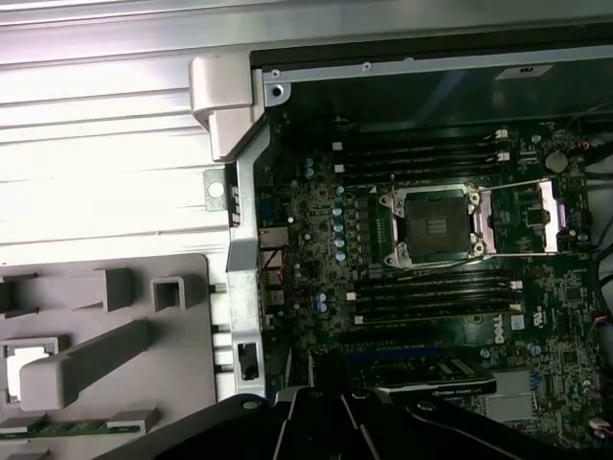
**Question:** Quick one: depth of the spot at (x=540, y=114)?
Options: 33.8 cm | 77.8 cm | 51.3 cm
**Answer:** 33.8 cm

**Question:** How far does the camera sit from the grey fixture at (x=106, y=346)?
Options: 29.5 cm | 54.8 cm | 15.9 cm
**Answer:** 29.5 cm

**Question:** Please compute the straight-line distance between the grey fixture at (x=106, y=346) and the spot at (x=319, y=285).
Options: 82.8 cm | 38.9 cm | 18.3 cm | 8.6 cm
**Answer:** 18.3 cm

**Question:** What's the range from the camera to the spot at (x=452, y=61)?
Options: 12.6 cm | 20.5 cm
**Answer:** 20.5 cm

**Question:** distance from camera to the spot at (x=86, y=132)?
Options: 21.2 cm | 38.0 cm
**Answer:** 38.0 cm

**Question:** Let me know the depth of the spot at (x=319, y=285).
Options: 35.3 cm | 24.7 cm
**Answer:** 35.3 cm

